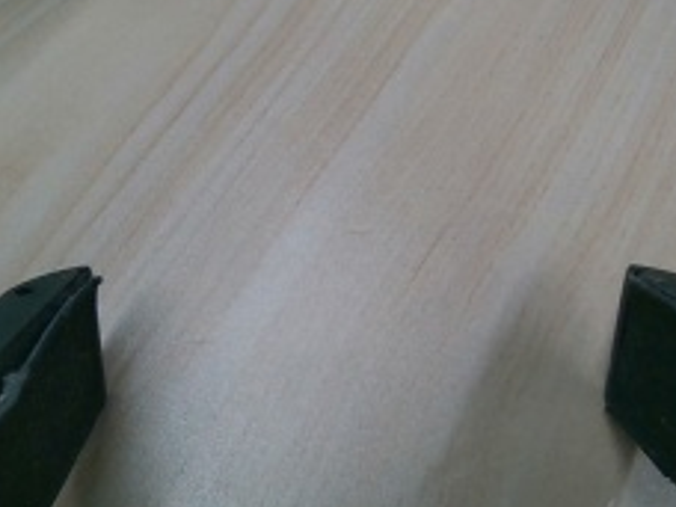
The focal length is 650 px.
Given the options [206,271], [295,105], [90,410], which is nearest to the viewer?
[90,410]

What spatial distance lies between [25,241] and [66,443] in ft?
0.17

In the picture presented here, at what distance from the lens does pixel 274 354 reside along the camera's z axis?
0.11 metres

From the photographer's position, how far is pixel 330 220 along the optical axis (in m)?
0.12

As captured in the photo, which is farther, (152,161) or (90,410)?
(152,161)

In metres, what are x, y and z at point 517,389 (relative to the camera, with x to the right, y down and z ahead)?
(0.029, 0.022, 0.106)

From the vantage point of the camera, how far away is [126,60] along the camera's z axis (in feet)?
0.44

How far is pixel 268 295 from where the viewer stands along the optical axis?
0.11m

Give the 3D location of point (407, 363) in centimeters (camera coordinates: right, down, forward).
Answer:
(1.1, 1.8, 10.7)

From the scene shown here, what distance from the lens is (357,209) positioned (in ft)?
0.40

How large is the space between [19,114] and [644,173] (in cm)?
12.5

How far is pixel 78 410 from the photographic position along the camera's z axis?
80 mm

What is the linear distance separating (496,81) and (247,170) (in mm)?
57

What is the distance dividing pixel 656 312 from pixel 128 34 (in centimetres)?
11.7

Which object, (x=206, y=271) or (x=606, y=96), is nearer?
(x=206, y=271)

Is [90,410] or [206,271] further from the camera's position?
[206,271]

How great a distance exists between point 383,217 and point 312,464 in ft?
0.15

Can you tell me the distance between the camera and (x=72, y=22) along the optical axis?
140 mm

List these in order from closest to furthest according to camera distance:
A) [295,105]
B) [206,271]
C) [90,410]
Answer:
[90,410]
[206,271]
[295,105]

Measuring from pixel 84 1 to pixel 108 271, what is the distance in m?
0.07

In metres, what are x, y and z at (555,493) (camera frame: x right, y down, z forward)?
(0.033, 0.036, 0.098)

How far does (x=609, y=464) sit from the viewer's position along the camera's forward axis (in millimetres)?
101

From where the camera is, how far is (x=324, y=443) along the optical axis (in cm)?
10.0
